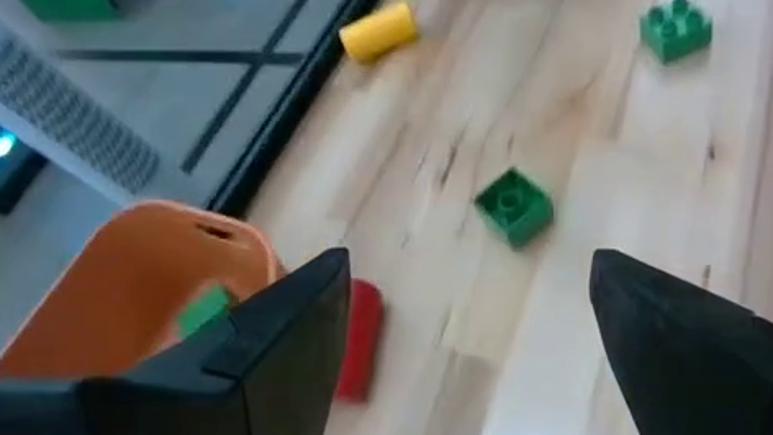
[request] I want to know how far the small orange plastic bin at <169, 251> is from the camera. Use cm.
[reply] approx. 33.1 cm
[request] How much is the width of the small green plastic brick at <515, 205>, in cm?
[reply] approx. 3.8 cm
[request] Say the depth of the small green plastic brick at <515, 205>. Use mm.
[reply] approx. 305 mm
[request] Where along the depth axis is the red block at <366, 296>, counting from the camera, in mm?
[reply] approx. 293 mm
